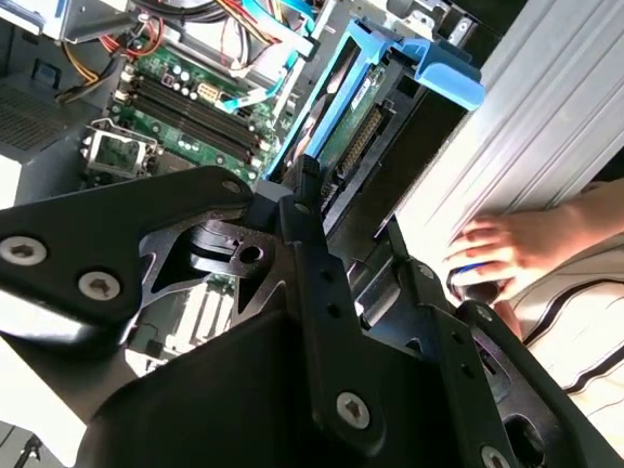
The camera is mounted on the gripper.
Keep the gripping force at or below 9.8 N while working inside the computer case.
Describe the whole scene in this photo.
A black mechanical gripper with silver screws fills the foreground, in front of an opened computer case. Inside the case are a green circuit board, colourful cables and bright blue plastic parts. On the right, a person's hand rests near a ridged, light-coloured surface.

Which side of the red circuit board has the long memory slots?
The circuit board with the long slots is green, not red.

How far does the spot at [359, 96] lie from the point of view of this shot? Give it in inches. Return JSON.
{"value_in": 5.9}

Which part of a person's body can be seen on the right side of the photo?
A hand and forearm

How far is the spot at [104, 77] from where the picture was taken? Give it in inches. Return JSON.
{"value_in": 16.4}

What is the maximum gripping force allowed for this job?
The maximum gripping force allowed is 9.8 N.

